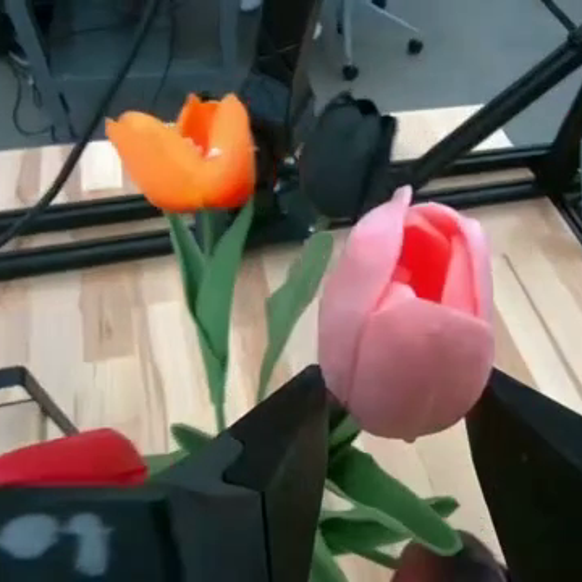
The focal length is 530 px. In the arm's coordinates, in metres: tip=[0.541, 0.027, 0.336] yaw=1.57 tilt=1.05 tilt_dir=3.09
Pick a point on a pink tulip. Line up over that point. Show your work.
Pink tulip: pixel (408, 316)
Spot straight below the gripper: (402, 387)
Offset right in the picture ~ -0.004 m
Offset up in the picture ~ -0.003 m
Picture right, in the arm's axes = (cos(yaw), sin(yaw)) = (cos(1.57), sin(1.57)) = (0.001, 1.000)
Picture up, in the arm's axes = (-sin(yaw), cos(yaw)) = (-1.000, 0.001)
Move = offset right * picture right + offset up * picture up = -0.004 * (0.001, 1.000) + (-0.003) * (-1.000, 0.001) = (0.003, -0.004) m
Target = tip + move = (0.541, 0.027) + (0.003, -0.004) = (0.544, 0.023) m
Distance to move = sqrt(0.003**2 + (-0.004)**2) = 0.005 m
Already lined up (within 0.02 m)? 0.005 < 0.02, so yes
